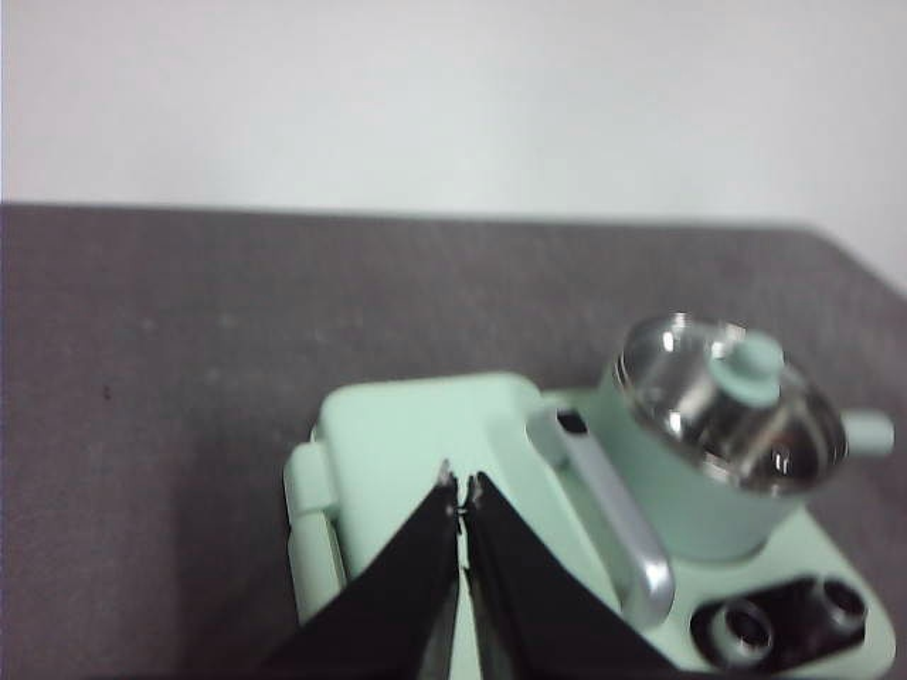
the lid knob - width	4.3 centimetres.
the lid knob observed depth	41.3 centimetres.
